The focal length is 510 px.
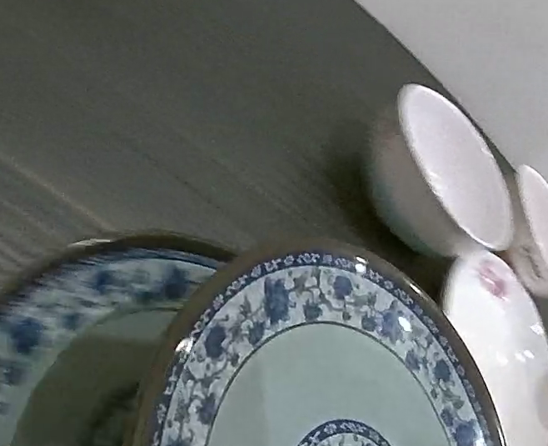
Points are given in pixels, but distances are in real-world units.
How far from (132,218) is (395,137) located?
0.495 feet

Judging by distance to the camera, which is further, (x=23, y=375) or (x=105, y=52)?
(x=105, y=52)

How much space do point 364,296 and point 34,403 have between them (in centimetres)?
12.9

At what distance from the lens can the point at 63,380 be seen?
0.169m

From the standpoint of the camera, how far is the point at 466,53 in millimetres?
480

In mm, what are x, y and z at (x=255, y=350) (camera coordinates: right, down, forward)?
(-5, 39, 157)

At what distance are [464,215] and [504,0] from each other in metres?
0.245

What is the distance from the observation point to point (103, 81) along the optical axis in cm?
24.9

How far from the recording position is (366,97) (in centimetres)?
40.0

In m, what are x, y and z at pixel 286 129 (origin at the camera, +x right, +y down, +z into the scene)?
(0.009, -0.058, 0.319)

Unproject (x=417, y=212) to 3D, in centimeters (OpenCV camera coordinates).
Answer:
(8.2, -0.8, 28.9)

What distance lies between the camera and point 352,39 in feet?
1.417

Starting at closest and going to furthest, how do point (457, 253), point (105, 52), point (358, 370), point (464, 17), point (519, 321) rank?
point (358, 370) < point (105, 52) < point (457, 253) < point (519, 321) < point (464, 17)

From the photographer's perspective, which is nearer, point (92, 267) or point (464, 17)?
point (92, 267)

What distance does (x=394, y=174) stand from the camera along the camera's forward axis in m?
0.287

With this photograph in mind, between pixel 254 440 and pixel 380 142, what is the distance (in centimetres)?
19.6

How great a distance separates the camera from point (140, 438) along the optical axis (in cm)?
10.7

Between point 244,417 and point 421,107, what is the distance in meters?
0.261

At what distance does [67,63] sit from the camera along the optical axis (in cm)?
24.1

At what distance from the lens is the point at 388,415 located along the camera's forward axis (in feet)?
0.644

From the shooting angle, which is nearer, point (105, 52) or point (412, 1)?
point (105, 52)

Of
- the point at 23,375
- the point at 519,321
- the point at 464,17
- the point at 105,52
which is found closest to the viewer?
the point at 23,375

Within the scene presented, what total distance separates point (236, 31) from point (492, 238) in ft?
0.693
